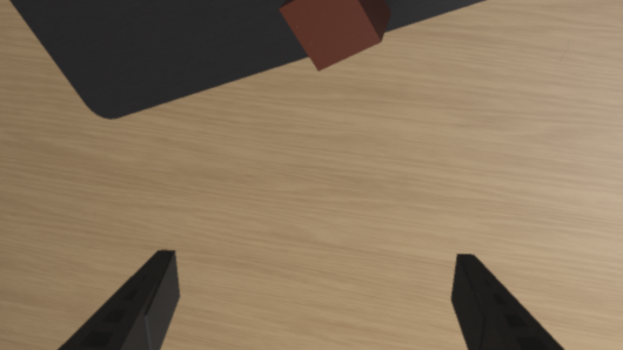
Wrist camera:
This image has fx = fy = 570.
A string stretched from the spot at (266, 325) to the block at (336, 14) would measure 28 centimeters.
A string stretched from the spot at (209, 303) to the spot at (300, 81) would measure 22 centimeters.
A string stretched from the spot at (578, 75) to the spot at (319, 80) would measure 12 centimeters.
